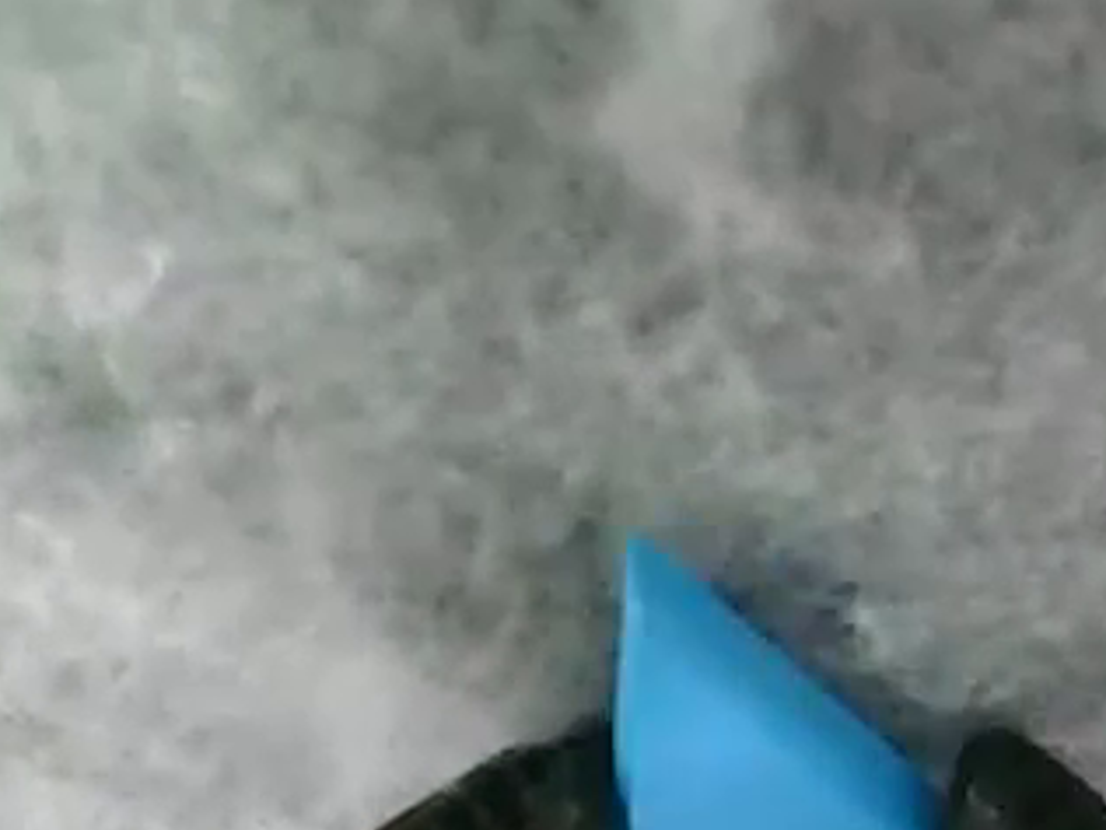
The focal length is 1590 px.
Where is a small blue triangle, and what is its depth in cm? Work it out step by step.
Position in the image: (747, 800)
Opposite edges: (616, 794), (935, 808)
Size in pixels = √((935 − 616)² + (808 − 794)²) = 319 px
Real size ≈ 2.4 cm
Distance = focal length × real size / size in pixels = 1590 × 2.4 / 319 = 12.0 cm
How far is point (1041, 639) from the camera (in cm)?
11.3
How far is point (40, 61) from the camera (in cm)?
9.0
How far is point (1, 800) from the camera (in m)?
0.124
